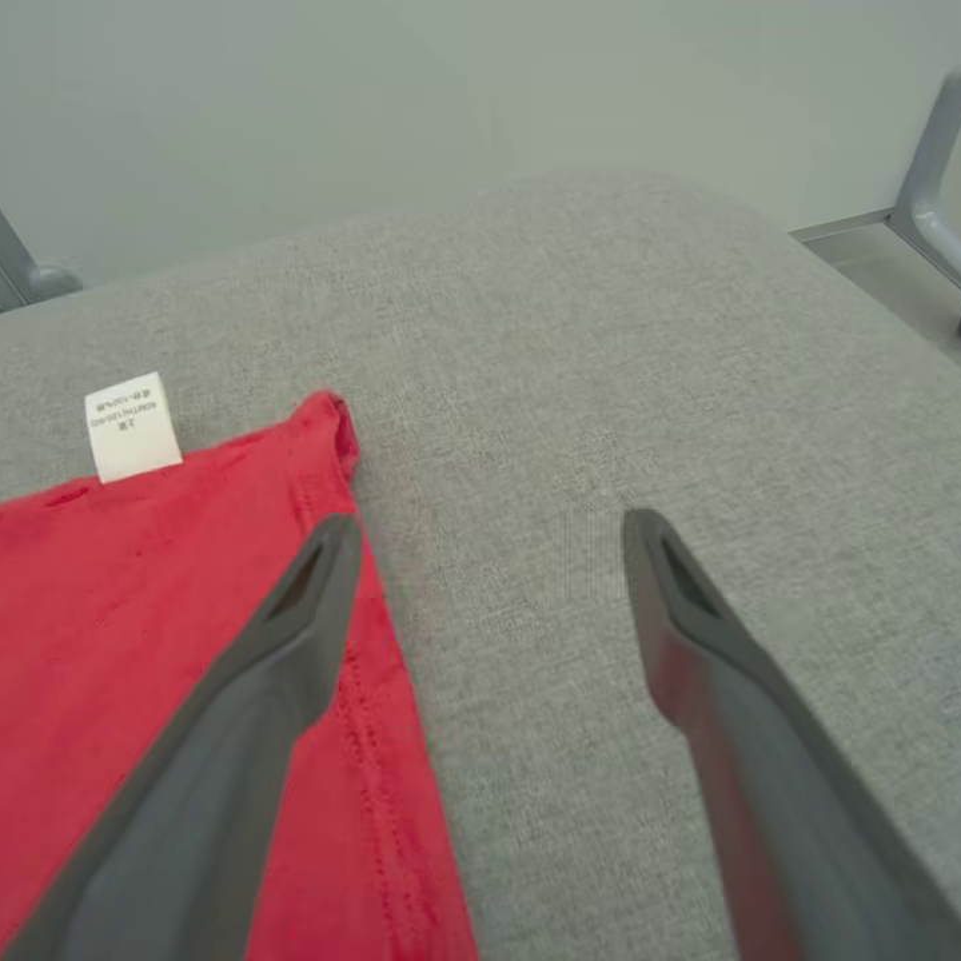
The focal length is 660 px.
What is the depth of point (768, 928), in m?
0.057
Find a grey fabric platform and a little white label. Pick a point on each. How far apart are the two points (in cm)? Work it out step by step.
Grey fabric platform: pixel (682, 399), depth ≈ 23.4 cm
Little white label: pixel (130, 426), depth ≈ 21.5 cm
Offset in the image plane ≈ 18.8 cm
Depth offset = 23.4 − 21.5 = 1.9 cm
Distance = √(offset in the image plane² + depth offset²) = √(18.8² + 1.9²) = 18.9 cm
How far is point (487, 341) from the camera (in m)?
0.262
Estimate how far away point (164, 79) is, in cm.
51.0
